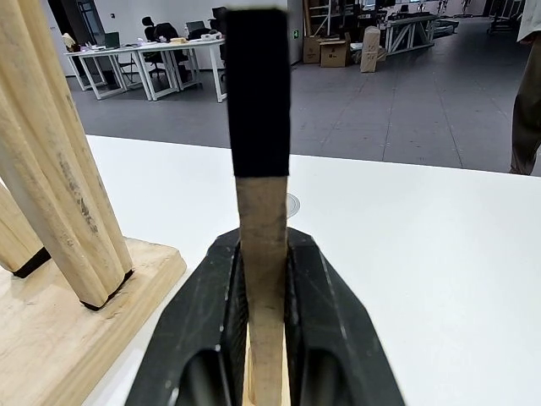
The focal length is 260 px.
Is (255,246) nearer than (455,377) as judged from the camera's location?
Yes

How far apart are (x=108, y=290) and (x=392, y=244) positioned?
23.2 centimetres

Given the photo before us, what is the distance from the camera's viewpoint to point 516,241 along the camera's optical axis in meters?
0.22

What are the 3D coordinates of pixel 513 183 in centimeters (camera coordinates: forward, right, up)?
(28.8, 27.8, 4.1)

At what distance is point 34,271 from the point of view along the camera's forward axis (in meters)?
0.22

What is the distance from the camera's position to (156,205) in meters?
0.33

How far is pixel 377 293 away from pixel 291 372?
0.529ft

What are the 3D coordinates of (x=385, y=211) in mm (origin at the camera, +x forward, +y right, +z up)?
(272, 126, 8)

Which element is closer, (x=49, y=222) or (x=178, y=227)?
(x=49, y=222)

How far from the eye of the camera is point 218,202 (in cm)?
31.8

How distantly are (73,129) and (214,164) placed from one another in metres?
0.28

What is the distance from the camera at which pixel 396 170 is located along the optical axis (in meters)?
0.33

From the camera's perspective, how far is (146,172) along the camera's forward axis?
40.1 centimetres

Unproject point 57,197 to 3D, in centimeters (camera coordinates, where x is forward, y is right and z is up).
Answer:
(12.3, -10.0, 1.1)

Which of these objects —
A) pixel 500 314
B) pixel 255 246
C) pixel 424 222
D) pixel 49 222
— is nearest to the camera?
pixel 255 246

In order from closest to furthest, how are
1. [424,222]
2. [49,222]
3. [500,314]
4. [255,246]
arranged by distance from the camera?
[255,246] < [49,222] < [500,314] < [424,222]

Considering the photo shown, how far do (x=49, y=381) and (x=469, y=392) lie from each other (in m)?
0.24

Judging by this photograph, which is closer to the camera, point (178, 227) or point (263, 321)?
point (263, 321)

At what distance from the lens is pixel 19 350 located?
0.518 ft

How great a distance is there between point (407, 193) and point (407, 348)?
0.603 ft

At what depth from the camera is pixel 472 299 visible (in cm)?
18.7

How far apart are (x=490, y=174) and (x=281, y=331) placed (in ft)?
1.16

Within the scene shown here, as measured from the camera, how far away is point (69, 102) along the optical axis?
0.12 m
